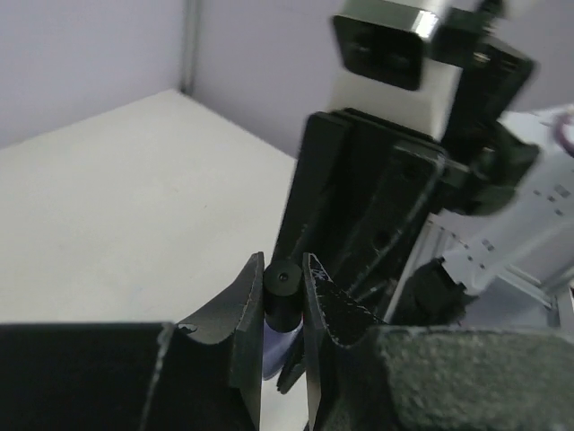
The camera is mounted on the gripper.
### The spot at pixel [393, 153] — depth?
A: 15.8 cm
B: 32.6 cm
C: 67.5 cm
A: 15.8 cm

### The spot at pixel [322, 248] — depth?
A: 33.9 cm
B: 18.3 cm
B: 18.3 cm

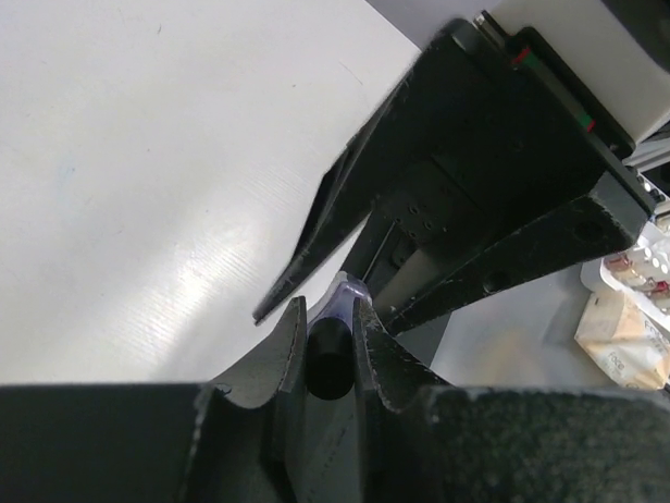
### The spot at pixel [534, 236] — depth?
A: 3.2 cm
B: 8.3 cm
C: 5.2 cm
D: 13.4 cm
D: 13.4 cm

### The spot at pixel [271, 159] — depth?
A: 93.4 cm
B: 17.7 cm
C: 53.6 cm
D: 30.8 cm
C: 53.6 cm

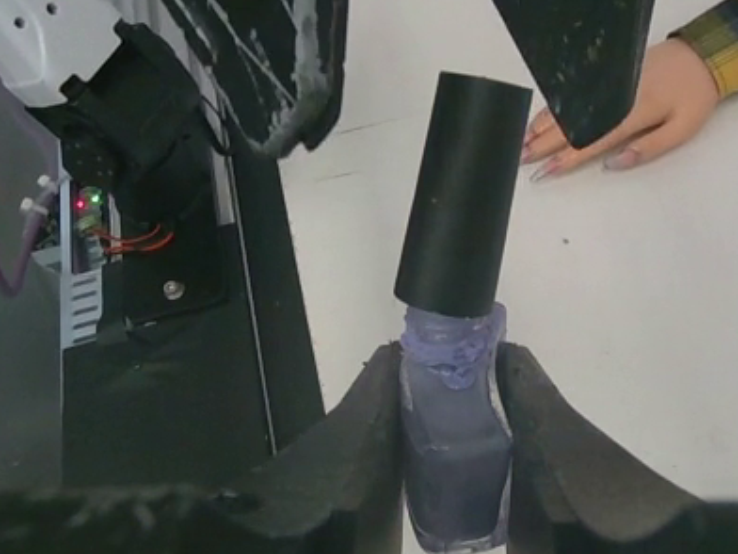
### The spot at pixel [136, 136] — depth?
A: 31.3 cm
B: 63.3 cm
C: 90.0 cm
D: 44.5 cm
D: 44.5 cm

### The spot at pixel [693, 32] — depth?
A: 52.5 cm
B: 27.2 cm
A: 52.5 cm

